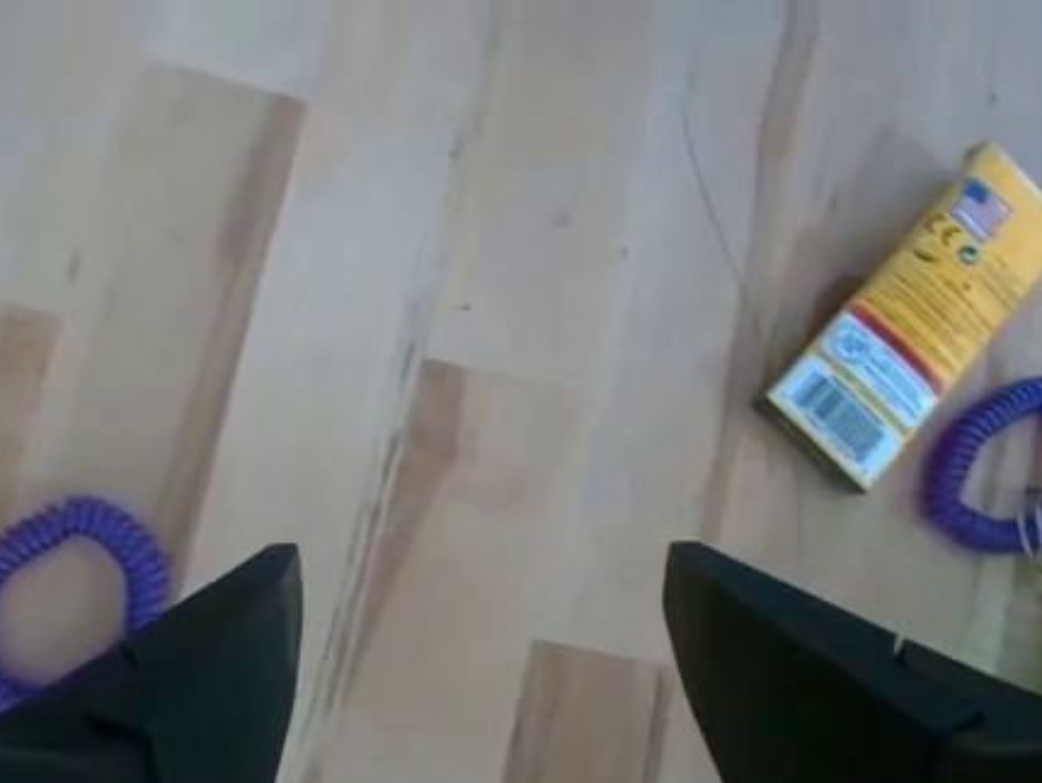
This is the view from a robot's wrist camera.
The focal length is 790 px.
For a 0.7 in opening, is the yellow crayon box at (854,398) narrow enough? No
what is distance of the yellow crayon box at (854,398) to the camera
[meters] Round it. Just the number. 0.20
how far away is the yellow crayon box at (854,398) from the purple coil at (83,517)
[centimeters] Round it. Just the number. 19
